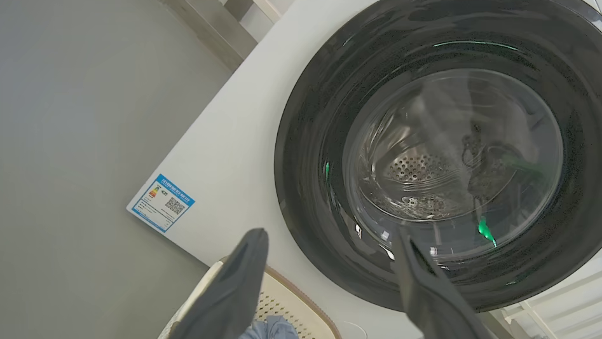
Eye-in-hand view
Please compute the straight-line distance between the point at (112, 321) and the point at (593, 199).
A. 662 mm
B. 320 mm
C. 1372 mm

A. 662 mm

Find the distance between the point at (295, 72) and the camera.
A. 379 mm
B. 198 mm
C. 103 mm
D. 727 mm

A. 379 mm

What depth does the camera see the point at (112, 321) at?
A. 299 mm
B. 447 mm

B. 447 mm

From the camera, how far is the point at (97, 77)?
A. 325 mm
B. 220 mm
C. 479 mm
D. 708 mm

D. 708 mm

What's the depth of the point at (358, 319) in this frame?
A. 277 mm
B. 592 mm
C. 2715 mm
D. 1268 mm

B. 592 mm

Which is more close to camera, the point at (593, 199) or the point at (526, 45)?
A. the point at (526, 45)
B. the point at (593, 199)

A. the point at (526, 45)

